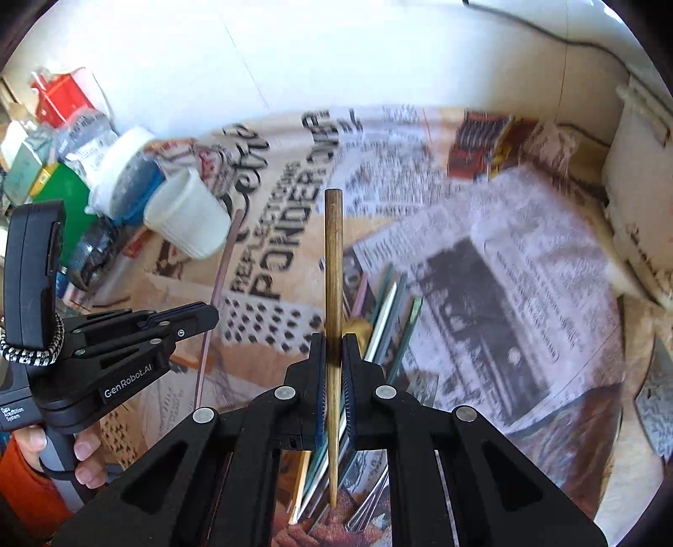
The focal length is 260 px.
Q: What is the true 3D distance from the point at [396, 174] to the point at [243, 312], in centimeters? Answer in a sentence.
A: Going straight from the point at [396, 174] to the point at [243, 312] covers 23.9 centimeters.
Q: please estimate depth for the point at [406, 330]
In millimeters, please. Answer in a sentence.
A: From the lens, the point at [406, 330] is about 203 millimeters away.
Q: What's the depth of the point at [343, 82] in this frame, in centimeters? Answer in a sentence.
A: The camera is separated from the point at [343, 82] by 27.9 centimeters.
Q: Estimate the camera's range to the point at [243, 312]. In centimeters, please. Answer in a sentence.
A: From where the picture was taken, the point at [243, 312] is about 26.3 centimeters away.
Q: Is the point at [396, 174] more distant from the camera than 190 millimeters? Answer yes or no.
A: yes
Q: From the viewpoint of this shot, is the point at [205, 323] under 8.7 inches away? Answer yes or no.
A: yes
